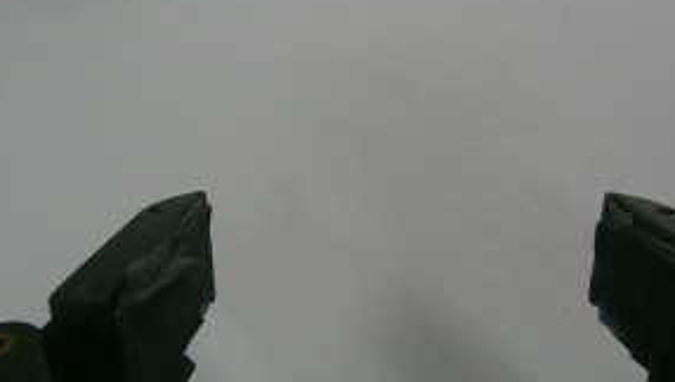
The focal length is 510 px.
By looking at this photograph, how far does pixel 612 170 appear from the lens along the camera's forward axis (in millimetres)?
173

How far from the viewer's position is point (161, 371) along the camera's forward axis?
0.08 metres

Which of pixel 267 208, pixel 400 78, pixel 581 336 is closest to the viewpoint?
pixel 581 336

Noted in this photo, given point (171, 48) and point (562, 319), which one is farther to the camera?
point (171, 48)

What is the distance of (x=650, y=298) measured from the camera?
78 millimetres

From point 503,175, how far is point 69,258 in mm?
147

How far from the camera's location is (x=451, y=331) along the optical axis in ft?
0.50

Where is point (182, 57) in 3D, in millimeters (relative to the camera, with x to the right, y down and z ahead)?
(-62, -54, 210)

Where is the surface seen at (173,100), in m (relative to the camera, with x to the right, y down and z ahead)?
(-0.063, -0.035, 0.199)

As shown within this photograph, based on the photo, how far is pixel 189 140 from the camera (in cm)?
19.0

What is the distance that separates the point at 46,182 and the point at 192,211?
0.12 meters

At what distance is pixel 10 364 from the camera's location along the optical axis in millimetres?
62

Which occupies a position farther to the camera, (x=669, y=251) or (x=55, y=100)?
(x=55, y=100)

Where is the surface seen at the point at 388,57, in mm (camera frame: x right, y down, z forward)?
(20, -53, 203)

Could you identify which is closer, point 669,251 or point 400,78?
point 669,251

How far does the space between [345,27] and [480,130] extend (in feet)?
0.24

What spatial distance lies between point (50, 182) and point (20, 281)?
3.6 cm

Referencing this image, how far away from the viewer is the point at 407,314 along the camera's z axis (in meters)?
0.15

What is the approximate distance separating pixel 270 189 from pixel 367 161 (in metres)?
0.04

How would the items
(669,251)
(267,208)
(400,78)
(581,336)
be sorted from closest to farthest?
(669,251) < (581,336) < (267,208) < (400,78)

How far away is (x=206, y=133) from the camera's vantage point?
191 mm

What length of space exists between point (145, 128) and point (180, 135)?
1.4 cm

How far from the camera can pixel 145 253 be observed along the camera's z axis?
3.02 inches
